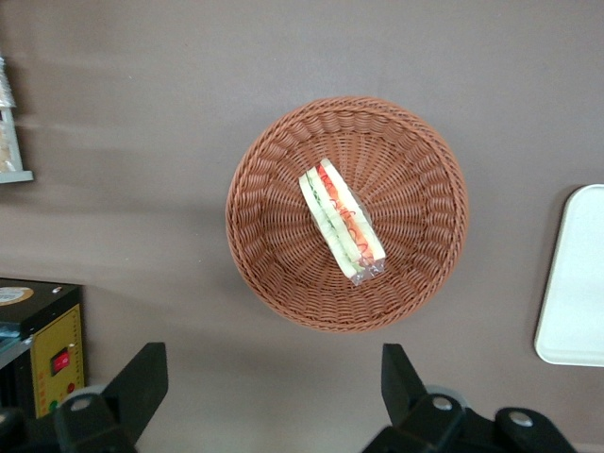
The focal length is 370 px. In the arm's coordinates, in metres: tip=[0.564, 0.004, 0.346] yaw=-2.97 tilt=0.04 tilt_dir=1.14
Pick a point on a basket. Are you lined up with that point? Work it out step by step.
Basket: pixel (393, 159)
Spot straight below the gripper: (299, 221)
Gap right in the picture: about 0.120 m
Gap up in the picture: about 0.080 m
Picture right, in the arm's axes = (cos(yaw), sin(yaw)) = (cos(-2.97), sin(-2.97)) = (-0.985, -0.171)
Picture up, in the arm's axes = (-sin(yaw), cos(yaw)) = (0.171, -0.985)
Move = gap right * picture right + gap up * picture up = 0.120 * (-0.985, -0.171) + 0.080 * (0.171, -0.985) = (-0.105, -0.099) m
Target = tip + move = (0.564, 0.004) + (-0.105, -0.099) = (0.459, -0.095) m
Distance to move = sqrt((-0.105)^2 + (-0.099)^2) = 0.144 m
Lined up (within 0.02 m)? 0.144 >= 0.02, so no
